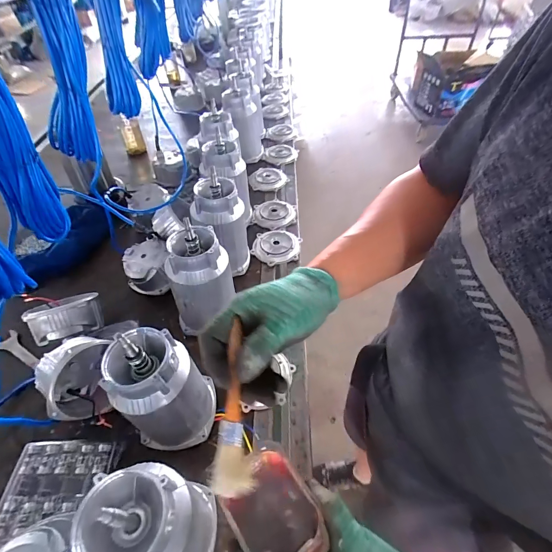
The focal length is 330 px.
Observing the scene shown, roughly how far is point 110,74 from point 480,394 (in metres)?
0.936

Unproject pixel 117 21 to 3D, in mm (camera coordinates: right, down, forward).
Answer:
(-323, -519, 663)

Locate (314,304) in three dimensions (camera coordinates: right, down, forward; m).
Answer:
(0.037, 0.027, 0.316)

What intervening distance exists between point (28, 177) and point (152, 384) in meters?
0.333

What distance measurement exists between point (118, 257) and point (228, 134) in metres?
0.466

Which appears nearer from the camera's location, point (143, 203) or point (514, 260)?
point (514, 260)

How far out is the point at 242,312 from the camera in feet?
1.013

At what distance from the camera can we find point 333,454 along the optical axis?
51.01 inches

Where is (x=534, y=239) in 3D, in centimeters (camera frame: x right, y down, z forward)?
(16.2, -2.3, 20.4)

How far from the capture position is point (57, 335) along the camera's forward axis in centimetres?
63.3

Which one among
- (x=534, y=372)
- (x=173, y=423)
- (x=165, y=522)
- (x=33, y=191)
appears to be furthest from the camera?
(x=173, y=423)

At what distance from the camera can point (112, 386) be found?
0.414 meters

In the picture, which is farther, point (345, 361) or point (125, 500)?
point (345, 361)

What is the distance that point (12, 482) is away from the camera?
51.3 centimetres

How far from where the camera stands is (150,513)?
0.359 m

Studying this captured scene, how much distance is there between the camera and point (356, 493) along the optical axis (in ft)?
3.724

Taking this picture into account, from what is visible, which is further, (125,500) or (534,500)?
(125,500)

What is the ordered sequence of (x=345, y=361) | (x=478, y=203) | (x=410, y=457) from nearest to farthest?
(x=478, y=203)
(x=410, y=457)
(x=345, y=361)

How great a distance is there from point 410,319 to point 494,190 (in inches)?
6.34

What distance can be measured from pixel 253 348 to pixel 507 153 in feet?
0.803

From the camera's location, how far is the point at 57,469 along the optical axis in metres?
0.521

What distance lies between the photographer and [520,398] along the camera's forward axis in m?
0.214

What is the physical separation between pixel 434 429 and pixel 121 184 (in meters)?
1.149
